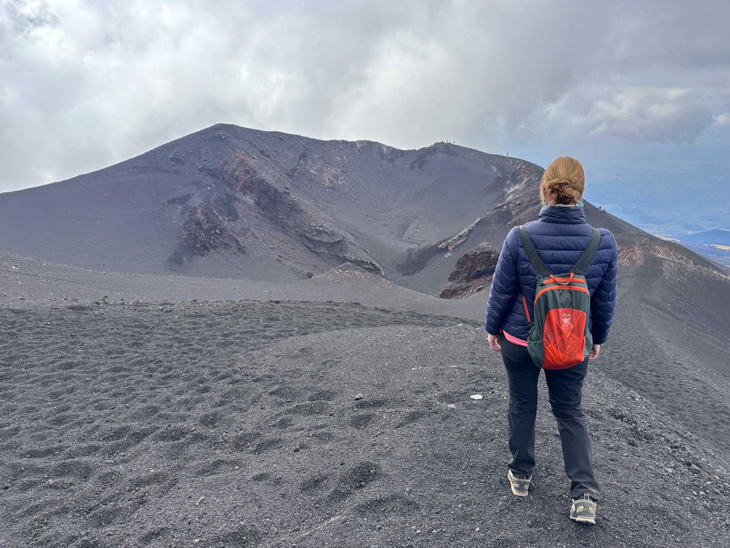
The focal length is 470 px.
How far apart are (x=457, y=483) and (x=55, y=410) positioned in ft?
14.5

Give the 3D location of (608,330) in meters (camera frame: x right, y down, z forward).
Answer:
(1.53, 0.35, 2.97)

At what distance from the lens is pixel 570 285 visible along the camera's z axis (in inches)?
102

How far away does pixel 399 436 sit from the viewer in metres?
3.76

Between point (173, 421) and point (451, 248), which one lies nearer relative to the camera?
point (173, 421)

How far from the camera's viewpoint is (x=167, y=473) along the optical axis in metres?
3.75

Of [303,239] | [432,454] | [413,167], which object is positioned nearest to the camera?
[432,454]

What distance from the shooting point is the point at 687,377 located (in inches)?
361

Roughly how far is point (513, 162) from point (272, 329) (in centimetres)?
3813

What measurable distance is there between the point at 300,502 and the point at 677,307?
1667 centimetres

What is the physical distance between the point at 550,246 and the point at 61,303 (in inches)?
378

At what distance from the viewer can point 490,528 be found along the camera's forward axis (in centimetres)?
272

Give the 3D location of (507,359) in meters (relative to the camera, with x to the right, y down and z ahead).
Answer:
(0.86, 0.51, 2.86)

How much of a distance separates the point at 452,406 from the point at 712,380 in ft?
26.6

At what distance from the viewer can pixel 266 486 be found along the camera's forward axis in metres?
3.32

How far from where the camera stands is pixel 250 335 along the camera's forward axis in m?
8.31

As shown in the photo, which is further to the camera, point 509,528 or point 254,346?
point 254,346

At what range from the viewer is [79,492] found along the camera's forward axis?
351 cm

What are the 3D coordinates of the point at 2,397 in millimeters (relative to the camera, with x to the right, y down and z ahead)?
(-4141, 1415, 5418)

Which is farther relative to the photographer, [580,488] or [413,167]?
[413,167]

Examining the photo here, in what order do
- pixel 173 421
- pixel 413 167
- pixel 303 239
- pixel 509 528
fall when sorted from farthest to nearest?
pixel 413 167
pixel 303 239
pixel 173 421
pixel 509 528

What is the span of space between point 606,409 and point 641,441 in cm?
60

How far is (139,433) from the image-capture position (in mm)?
4543
